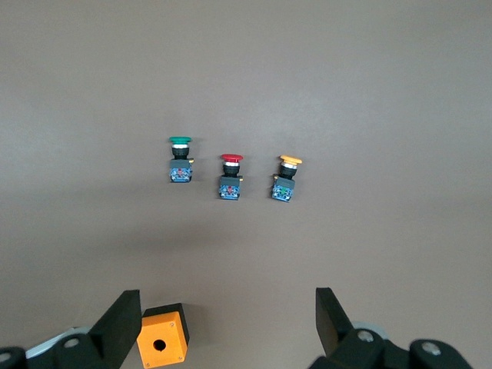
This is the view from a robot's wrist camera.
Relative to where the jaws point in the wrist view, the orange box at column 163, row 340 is 0.246 metres down.
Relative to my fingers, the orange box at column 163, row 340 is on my left.
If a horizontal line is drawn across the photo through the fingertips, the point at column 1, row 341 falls below it.
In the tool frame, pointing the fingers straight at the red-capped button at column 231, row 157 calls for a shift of 0.013 metres left and 0.066 metres up.
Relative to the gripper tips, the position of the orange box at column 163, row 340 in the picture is lower.
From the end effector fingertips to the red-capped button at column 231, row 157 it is 0.366 metres.
